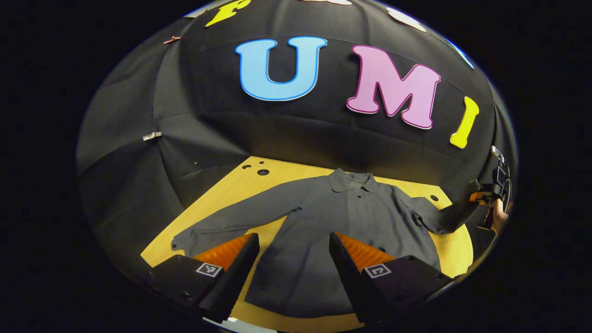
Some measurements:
Is the camera closer to the spot at pixel (414, 184) than to the spot at pixel (405, 150)?
Answer: No.
How far is the spot at pixel (200, 117) from the spot at pixel (244, 206)?
Answer: 55.4 cm.
Depth of the spot at pixel (200, 117) from the viewer?
Answer: 58.9 cm.
State how much farther from the camera the spot at pixel (193, 140) is than the spot at pixel (244, 206).
Answer: 17.3 cm.
